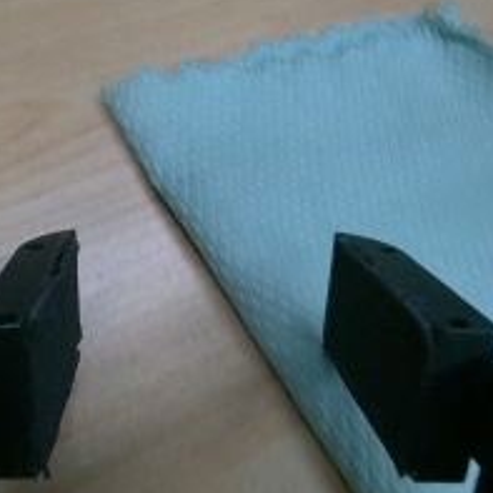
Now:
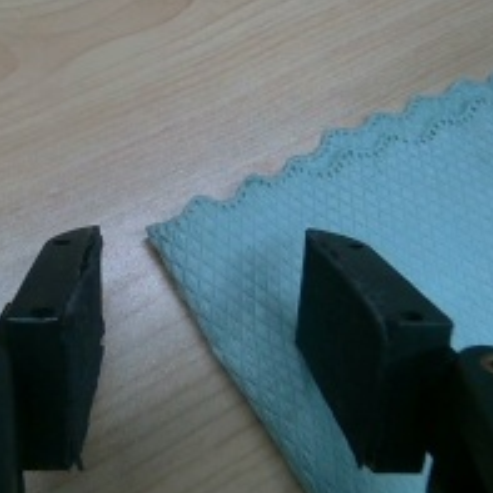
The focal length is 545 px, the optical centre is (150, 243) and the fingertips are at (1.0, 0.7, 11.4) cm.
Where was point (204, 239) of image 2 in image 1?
[149, 105]
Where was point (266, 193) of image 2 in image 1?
[203, 77]
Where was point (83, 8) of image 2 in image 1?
out of view
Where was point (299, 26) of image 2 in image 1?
out of view
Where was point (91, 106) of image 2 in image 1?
[58, 1]
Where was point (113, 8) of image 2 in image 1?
out of view
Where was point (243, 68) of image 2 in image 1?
out of view
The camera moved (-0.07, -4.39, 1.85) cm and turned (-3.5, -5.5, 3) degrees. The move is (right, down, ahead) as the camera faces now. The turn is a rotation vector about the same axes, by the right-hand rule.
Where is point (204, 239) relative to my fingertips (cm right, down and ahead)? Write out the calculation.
Match in image 1: (149, 105)
Lens distortion: small
Without the rotation = (149, 105) rotated by (3.5, 5.5, -3) degrees = (194, 67)
Disparity in y = 67 - 239 = -172 px
Pixels from centre = 67 - 243 = -176 px
Depth = (focal length × move down - pixels from centre × move ahead) / disparity = (545 × (-4.39) - (-176) × 1.85) / (-172) = (-2392.55 - (-325.6)) / (-172) = -2066.95 / (-172) = 12.0 cm
Right of the camera = (x - centre x) × depth / focal length = (204 - 150) × 12.0 / 545 = 1.2 cm
Down from the camera = (y - centre y) × depth / focal length = (239 - 243) × 12.0 / 545 = -0.1 cm
Offset = (right, down, depth) - fingertips = (1.2, -0.1, 12.0) - (1.0, 0.7, 11.4) = (0.2, -0.8, 0.6) cm
Is that point where the fingertips would close? maybe
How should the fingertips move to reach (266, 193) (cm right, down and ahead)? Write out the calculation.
Match in image 1: (203, 77)
Lens distortion: small
Without the rotation = (203, 77) rotated by (3.5, 5.5, -3) degrees = (248, 33)
Disparity in y = 33 - 193 = -160 px
Pixels from centre = 33 - 243 = -210 px
Depth = (focal length × move down - pixels from centre × move ahead) / disparity = (545 × (-4.39) - (-210) × 1.85) / (-160) = (-2392.55 - (-388.5)) / (-160) = -2004.05 / (-160) = 12.5 cm
Right of the camera = (x - centre x) × depth / focal length = (266 - 150) × 12.5 / 545 = 2.7 cm
Down from the camera = (y - centre y) × depth / focal length = (193 - 243) × 12.5 / 545 = -1.1 cm
Offset = (right, down, depth) - fingertips = (2.7, -1.1, 12.5) - (1.0, 0.7, 11.4) = (1.7, -1.8, 1.1) cm
Is that point where the fingertips would close? no
